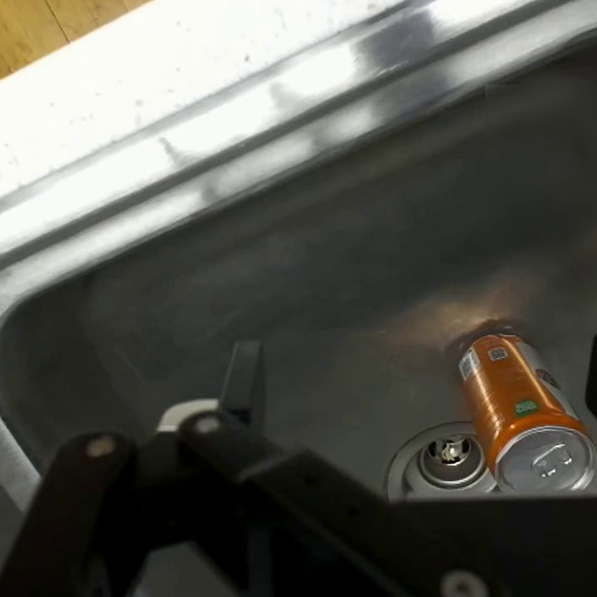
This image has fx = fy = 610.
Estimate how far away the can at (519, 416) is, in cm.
33.7
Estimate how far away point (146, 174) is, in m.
0.249
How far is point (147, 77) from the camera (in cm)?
23.8
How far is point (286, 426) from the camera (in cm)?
44.1
